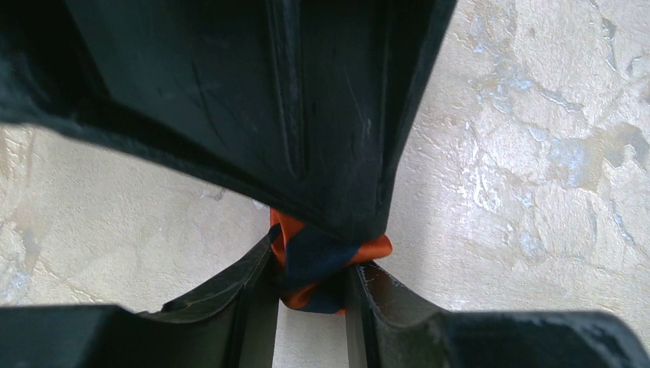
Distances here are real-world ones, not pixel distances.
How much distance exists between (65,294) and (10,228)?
0.148 feet

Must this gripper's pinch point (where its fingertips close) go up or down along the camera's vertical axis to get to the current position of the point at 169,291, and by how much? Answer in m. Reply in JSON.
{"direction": "down", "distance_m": 0.028}

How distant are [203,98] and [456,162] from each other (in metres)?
0.13

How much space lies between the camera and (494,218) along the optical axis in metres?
0.16

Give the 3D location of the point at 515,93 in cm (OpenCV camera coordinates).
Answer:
(9.1, -4.5, 16.1)

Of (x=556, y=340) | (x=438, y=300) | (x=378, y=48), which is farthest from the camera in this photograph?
(x=438, y=300)

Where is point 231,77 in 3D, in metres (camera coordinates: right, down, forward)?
(-0.019, -0.021, 0.063)

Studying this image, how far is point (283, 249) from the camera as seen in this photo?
12.2cm

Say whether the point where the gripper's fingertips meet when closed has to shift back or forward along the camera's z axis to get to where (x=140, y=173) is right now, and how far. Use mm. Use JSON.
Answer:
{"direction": "forward", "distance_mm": 18}

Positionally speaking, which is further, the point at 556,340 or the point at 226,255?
the point at 226,255

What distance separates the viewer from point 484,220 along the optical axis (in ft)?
0.52

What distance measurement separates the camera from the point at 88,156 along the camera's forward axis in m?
0.17

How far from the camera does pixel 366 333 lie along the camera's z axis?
6.9 cm

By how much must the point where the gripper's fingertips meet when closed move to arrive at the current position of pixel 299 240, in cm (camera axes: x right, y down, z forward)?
(-0.3, -0.6, -3.5)

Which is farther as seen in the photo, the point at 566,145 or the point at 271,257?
the point at 566,145

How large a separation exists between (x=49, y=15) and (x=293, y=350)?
0.505 feet

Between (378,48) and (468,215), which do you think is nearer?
(378,48)

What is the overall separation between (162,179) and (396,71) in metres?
0.14

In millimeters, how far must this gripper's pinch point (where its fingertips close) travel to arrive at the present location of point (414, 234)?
49

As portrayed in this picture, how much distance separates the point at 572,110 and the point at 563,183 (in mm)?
36

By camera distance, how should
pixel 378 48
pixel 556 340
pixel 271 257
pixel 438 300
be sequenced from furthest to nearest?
pixel 438 300 → pixel 271 257 → pixel 378 48 → pixel 556 340

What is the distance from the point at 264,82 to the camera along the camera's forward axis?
66 mm

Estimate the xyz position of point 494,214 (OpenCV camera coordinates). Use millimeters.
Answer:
(79, 14, 158)

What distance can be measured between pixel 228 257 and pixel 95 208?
73 mm

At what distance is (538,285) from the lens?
0.510 feet

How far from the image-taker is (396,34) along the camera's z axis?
6.0cm

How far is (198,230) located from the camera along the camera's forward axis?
16.4 centimetres
